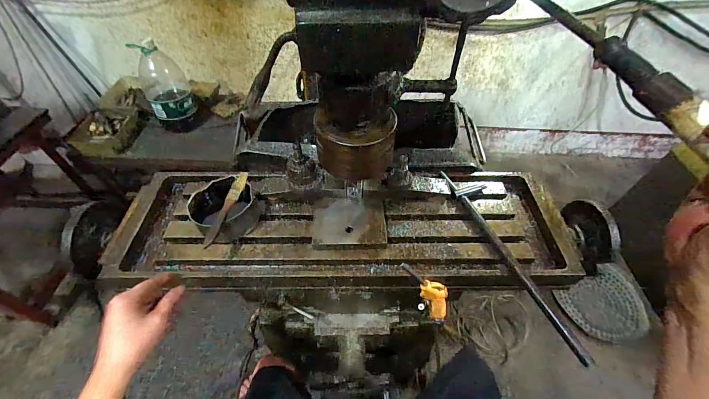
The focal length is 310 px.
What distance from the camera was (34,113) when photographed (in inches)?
43.05

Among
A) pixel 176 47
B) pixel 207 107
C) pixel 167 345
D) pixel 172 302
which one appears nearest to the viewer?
pixel 172 302

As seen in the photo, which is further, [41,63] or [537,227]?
[41,63]

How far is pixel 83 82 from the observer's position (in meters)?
1.609

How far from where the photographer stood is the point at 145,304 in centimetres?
37.6

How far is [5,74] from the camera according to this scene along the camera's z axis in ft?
4.757

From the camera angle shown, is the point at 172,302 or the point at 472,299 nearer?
the point at 172,302

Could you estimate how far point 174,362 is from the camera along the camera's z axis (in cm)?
119.1

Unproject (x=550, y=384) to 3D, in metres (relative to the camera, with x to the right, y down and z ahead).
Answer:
(0.754, 0.711, 1.201)

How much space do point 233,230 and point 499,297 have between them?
3.981 ft

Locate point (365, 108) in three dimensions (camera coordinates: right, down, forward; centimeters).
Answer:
(1.5, -12.0, 41.0)

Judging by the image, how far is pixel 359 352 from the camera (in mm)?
612

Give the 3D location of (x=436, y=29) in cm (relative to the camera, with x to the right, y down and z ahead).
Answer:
(38.0, -79.4, 145.3)

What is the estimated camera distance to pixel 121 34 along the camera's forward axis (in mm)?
1525

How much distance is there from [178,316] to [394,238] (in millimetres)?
1117

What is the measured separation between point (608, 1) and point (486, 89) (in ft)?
1.872

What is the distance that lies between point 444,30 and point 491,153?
85.5 centimetres

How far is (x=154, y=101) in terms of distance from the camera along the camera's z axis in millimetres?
1295

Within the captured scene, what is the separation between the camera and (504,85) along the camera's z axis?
1.655 metres

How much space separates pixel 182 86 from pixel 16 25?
0.849 meters

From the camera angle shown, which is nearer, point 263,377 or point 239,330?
point 263,377

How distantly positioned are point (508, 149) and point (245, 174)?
6.174 ft

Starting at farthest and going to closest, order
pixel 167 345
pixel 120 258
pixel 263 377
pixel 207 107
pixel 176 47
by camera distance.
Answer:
pixel 176 47
pixel 207 107
pixel 167 345
pixel 263 377
pixel 120 258
